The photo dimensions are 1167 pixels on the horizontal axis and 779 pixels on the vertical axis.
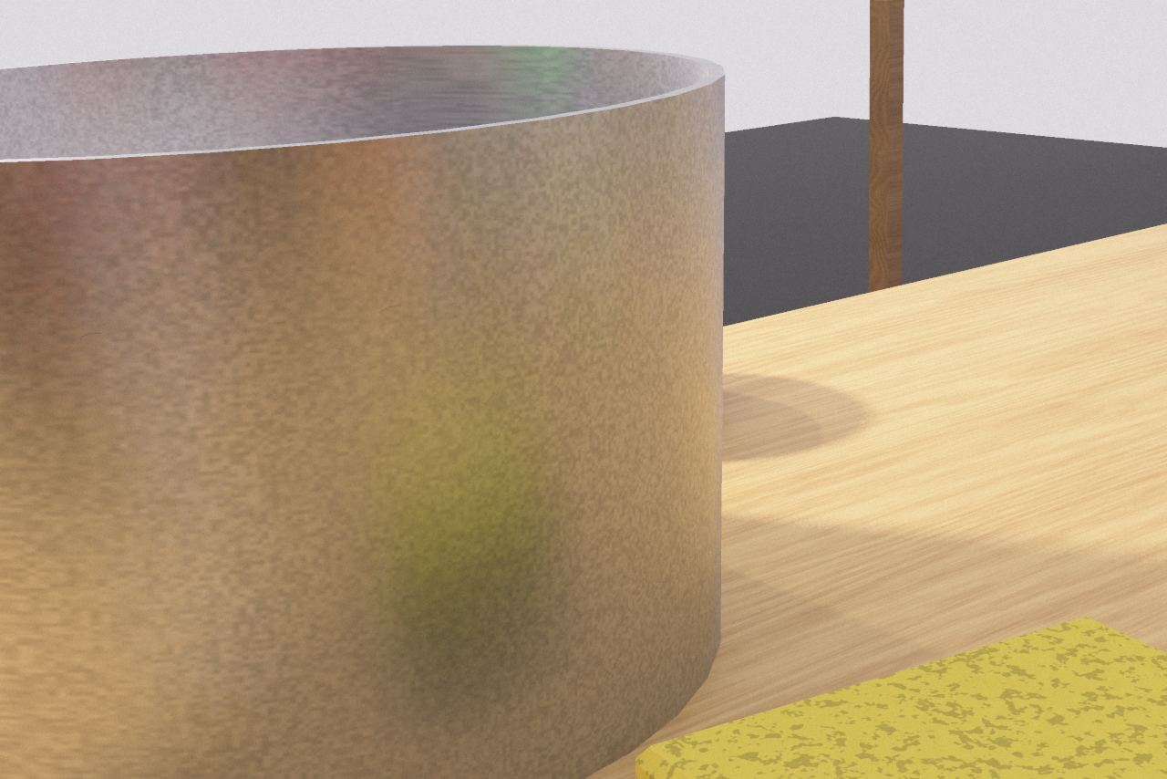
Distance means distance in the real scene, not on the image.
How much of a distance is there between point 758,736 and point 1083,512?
0.205 meters

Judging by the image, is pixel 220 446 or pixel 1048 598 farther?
pixel 1048 598

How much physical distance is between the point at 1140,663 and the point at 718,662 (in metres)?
0.105

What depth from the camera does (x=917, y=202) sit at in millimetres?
4598

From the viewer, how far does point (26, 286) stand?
246 millimetres

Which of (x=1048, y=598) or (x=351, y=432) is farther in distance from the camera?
(x=1048, y=598)

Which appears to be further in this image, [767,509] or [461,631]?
[767,509]

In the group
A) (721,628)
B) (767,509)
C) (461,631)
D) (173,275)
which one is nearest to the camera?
(173,275)

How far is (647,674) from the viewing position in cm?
31.0

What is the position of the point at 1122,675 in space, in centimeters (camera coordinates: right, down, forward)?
(7.9, 4.2, 25.3)

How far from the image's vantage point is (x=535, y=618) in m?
0.284

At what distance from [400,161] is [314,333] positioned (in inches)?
1.11

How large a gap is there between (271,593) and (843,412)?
0.906ft

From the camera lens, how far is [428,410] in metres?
0.263

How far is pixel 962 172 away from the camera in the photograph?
5063mm

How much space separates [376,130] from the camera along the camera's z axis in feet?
1.418

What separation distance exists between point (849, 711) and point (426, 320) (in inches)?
3.33

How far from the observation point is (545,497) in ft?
0.919

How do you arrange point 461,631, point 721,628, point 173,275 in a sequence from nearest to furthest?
1. point 173,275
2. point 461,631
3. point 721,628

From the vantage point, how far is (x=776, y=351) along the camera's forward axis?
0.580 meters

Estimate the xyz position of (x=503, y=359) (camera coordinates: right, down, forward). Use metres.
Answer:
(-0.012, -0.005, 0.269)

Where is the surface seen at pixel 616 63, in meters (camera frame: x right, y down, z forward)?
(0.008, -0.074, 0.388)

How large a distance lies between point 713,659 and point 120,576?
131 millimetres
